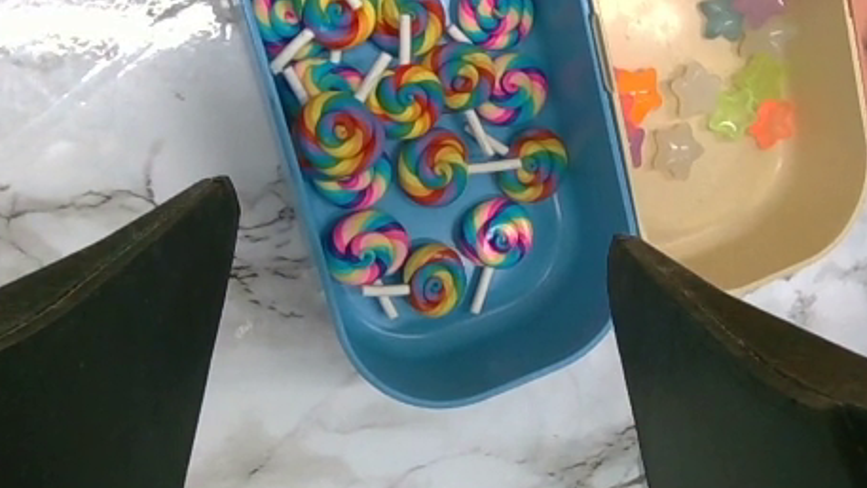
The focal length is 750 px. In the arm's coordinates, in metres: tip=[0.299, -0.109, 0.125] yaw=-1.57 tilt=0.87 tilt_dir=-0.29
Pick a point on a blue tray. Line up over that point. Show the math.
Blue tray: pixel (545, 314)
Going straight down, the gripper lands at: (331, 203)
Error right in the image ~ 0.076 m
Error up in the image ~ -0.043 m
Image right, in the arm's axes = (cos(yaw), sin(yaw)) = (cos(-1.57), sin(-1.57)) = (0.001, -1.000)
Image up, in the arm's axes = (-sin(yaw), cos(yaw)) = (1.000, 0.001)
Move = error right * image right + error up * image up = 0.076 * (0.001, -1.000) + (-0.043) * (1.000, 0.001) = (-0.043, -0.076) m
New position = tip + move = (0.299, -0.109) + (-0.043, -0.076) = (0.256, -0.185) m
Length of the move = sqrt((-0.043)**2 + (-0.076)**2) = 0.087 m
Lined up before moving (within 0.02 m)? 0.087 >= 0.02, so no
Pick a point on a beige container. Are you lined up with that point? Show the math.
Beige container: pixel (756, 213)
Going straight down, the gripper lands at: (331, 203)
Error right in the image ~ 0.172 m
Error up in the image ~ -0.012 m
Image right, in the arm's axes = (cos(yaw), sin(yaw)) = (cos(-1.57), sin(-1.57)) = (0.001, -1.000)
Image up, in the arm's axes = (-sin(yaw), cos(yaw)) = (1.000, 0.001)
Move = error right * image right + error up * image up = 0.172 * (0.001, -1.000) + (-0.012) * (1.000, 0.001) = (-0.012, -0.172) m
New position = tip + move = (0.299, -0.109) + (-0.012, -0.172) = (0.287, -0.281) m
Length of the move = sqrt((-0.012)**2 + (-0.172)**2) = 0.172 m
Lined up (within 0.02 m)? 0.172 >= 0.02, so no
